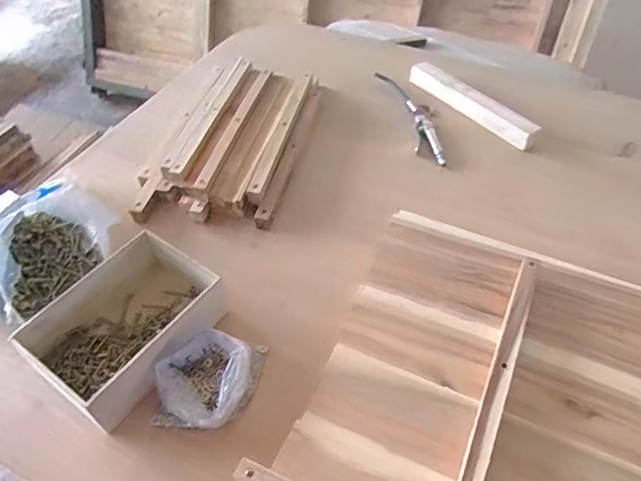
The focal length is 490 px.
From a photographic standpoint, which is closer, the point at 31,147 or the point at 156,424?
the point at 156,424

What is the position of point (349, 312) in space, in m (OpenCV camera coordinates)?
(0.036, 0.089, 0.602)

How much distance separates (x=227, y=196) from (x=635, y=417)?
56.7cm

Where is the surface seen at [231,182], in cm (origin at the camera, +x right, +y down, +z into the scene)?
(-13.3, -8.6, 73.4)

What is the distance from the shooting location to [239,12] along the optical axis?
2.057 m

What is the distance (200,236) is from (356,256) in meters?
0.230

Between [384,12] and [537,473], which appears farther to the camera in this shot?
[384,12]

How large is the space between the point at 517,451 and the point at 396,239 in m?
0.302

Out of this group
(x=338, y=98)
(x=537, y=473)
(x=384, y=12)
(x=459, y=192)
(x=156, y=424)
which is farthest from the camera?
(x=384, y=12)

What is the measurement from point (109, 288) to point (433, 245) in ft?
1.393

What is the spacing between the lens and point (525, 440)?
49.4cm

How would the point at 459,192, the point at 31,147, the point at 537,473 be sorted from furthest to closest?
the point at 31,147 → the point at 459,192 → the point at 537,473

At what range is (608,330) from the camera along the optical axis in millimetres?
579

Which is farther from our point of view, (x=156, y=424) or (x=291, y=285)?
(x=291, y=285)

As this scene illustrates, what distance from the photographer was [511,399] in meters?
0.522

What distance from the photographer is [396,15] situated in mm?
2006

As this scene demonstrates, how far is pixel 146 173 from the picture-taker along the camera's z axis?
76.5 cm

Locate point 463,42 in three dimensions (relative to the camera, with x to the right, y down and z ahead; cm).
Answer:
(36.5, -50.4, 124.9)

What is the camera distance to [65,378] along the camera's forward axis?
541 mm

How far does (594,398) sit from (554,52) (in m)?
1.498

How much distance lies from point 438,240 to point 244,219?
0.280m

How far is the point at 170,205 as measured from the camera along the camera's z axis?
73.4 centimetres

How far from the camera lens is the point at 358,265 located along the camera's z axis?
648mm
